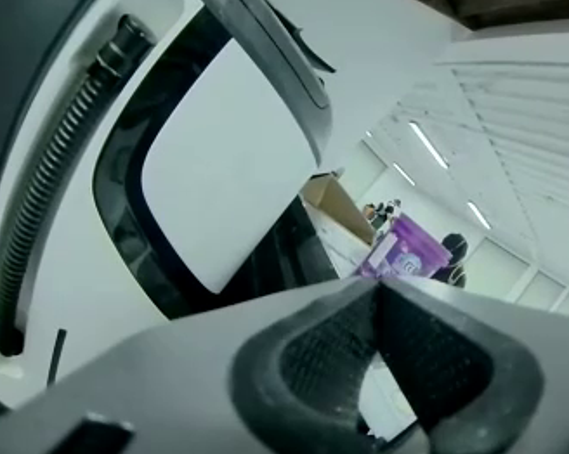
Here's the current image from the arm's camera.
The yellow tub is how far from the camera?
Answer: Yellow tub not visible
Distance between the point at column 169, row 28 and the tub located at column 408, row 250 please
Answer: Approx. 21.5 in
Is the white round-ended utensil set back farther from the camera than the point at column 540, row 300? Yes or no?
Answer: Can't see any white round-ended utensil
